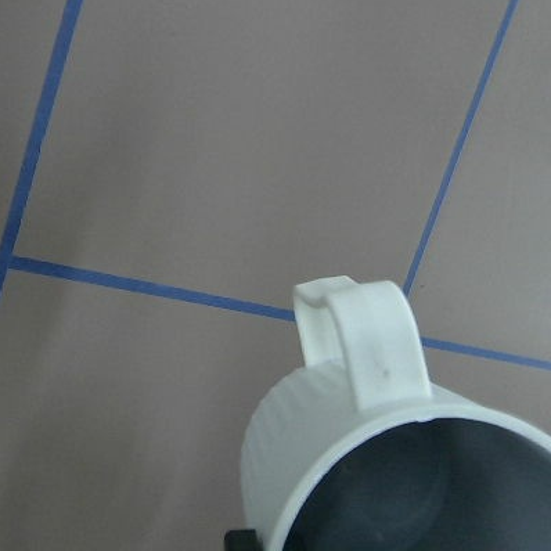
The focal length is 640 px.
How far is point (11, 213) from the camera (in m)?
0.438
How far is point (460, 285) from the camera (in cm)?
68.8
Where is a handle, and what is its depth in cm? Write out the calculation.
Pixel: (359, 323)
Edge pixels: (348, 277), (374, 405)
Size in the image = √((374 − 348)² + (405 − 277)²) = 131 px
Actual size ≈ 3.9 cm
Distance from the camera = focal length × actual size / size in the image = 640 × 3.9 / 131 = 19.1 cm
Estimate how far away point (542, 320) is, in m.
0.779
